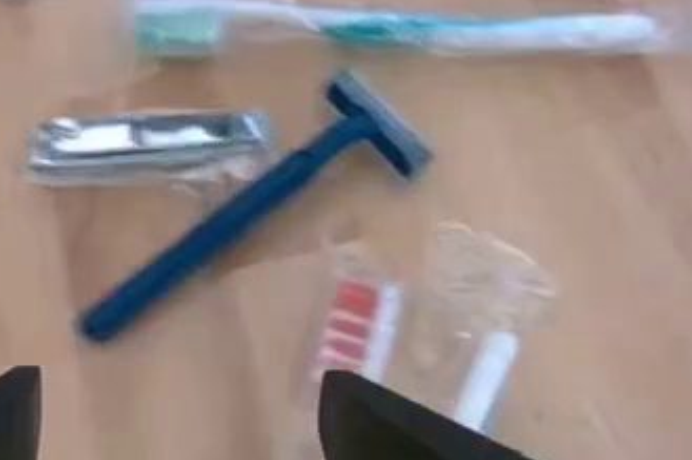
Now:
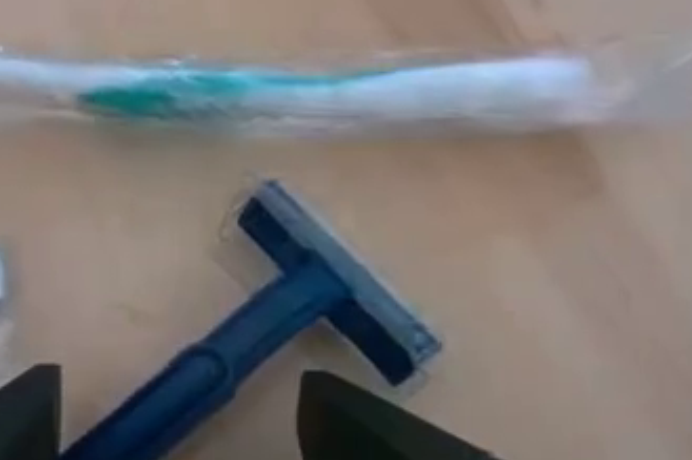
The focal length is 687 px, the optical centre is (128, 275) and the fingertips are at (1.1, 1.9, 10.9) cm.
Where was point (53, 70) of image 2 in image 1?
[307, 12]
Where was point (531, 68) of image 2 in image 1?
[614, 19]
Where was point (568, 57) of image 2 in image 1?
[642, 13]
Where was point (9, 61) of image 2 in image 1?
[278, 6]
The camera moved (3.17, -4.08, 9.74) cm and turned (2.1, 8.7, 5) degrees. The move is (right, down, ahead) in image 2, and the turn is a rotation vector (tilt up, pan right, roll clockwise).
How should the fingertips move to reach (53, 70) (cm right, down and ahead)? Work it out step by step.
In image 1: (307, 12)
Lens distortion: small
Without the rotation = (307, 12) rotated by (-2.1, -8.7, -5) degrees = (176, 37)
Disparity in x = 176 - 53 = 123 px
Pixels from centre = 176 - 128 = 48 px
Depth = (focal length × move right - pixels from centre × move ahead) / disparity = (687 × 3.17 - 48 × 9.74) / 123 = (2177.79 - 467.52) / 123 = 1710.27 / 123 = 13.9 cm
Right of the camera = (x - centre x) × depth / focal length = (53 - 128) × 13.9 / 687 = -1.5 cm
Down from the camera = (y - centre y) × depth / focal length = (70 - 275) × 13.9 / 687 = -4.1 cm
Offset = (right, down, depth) - fingertips = (-1.5, -4.1, 13.9) - (1.1, 1.9, 10.9) = (-2.6, -6.0, 3.0) cm
Between the fingers? no
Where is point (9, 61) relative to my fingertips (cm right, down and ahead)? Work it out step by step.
In image 1: (278, 6)
Lens distortion: small
Without the rotation = (278, 6) rotated by (-2.1, -8.7, -5) degrees = (148, 32)
Disparity in x = 148 - 9 = 139 px
Pixels from centre = 148 - 128 = 20 px
Depth = (focal length × move right - pixels from centre × move ahead) / disparity = (687 × 3.17 - 20 × 9.74) / 139 = (2177.79 - 194.8) / 139 = 1982.99 / 139 = 14.3 cm
Right of the camera = (x - centre x) × depth / focal length = (9 - 128) × 14.3 / 687 = -2.5 cm
Down from the camera = (y - centre y) × depth / focal length = (61 - 275) × 14.3 / 687 = -4.5 cm
Offset = (right, down, depth) - fingertips = (-2.5, -4.5, 14.3) - (1.1, 1.9, 10.9) = (-3.6, -6.4, 3.4) cm
Between the fingers? no
